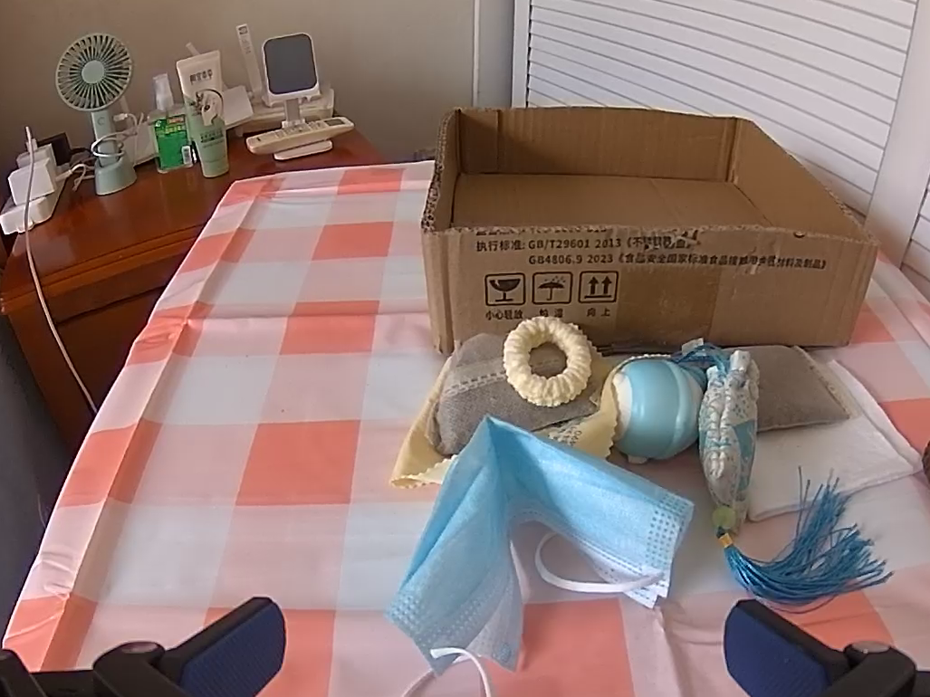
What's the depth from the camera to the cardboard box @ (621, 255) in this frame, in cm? 33.3 centimetres.
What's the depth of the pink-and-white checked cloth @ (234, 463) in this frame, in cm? 31.7 centimetres.
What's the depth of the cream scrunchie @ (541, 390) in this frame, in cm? 30.7 centimetres.
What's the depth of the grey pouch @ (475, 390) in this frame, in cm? 32.0 centimetres.
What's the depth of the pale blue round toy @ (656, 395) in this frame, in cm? 29.3 centimetres.
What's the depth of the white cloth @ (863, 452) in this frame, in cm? 31.6 centimetres.
